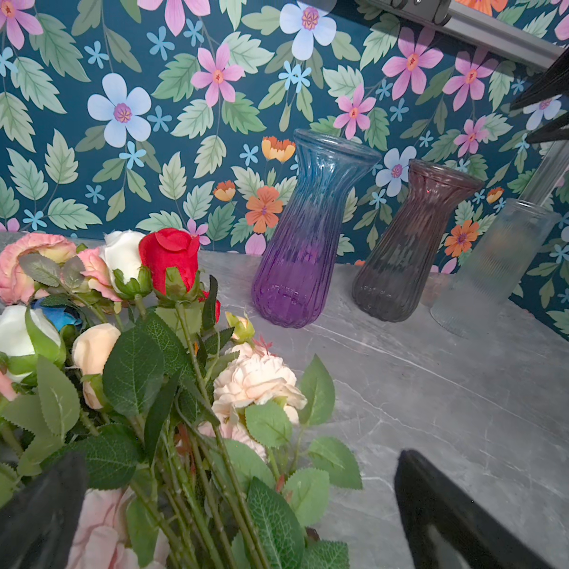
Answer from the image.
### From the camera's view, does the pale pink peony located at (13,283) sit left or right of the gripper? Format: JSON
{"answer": "left"}

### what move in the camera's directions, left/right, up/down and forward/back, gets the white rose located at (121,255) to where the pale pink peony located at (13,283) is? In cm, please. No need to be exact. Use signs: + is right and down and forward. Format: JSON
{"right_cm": -9, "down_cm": 2, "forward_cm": 0}

